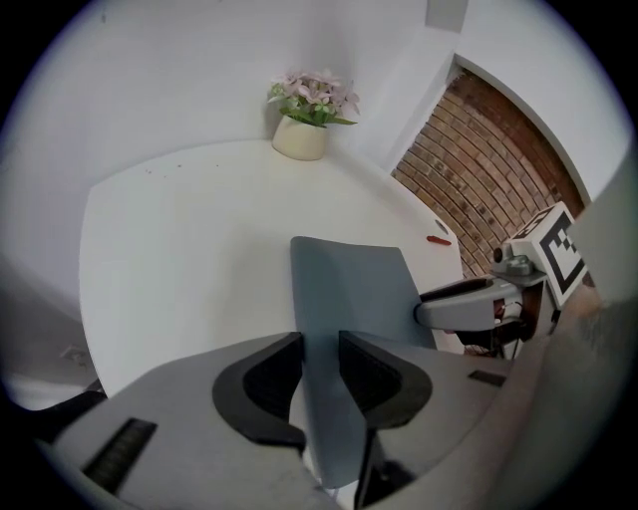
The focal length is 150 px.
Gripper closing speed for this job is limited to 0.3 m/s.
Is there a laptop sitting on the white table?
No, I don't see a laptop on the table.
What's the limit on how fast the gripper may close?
The gripper's closing speed is limited to 0.3 m/s.
What's the range from the camera to the point near column 349, row 288? I need it in centimetres.
14.6 cm
delta depth pixel column 355, row 131 vs pixel column 229, row 245? I need it in centimetres.
42.2 cm
Estimate how far from the lens pixel column 251, row 308 is. I need it in centimetres.
11.5 cm
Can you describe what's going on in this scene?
A wrist camera looks over a gripper with black-tipped jaws toward a white table, where a flat gray-blue panel lies close to the jaws. Toward the back of the table are pink flowers in a cream pot, and a small red item lies near the right edge. Another gripper with a black-and-white marker cube reaches in from the right, with white walls and a patterned brick surface beyond.
Distance, pixel column 355, row 131 to the point near column 349, row 288? I need it in centimetres.
73.2 cm
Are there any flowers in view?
Yes, there are pink flowers with green leaves in a cream pot.
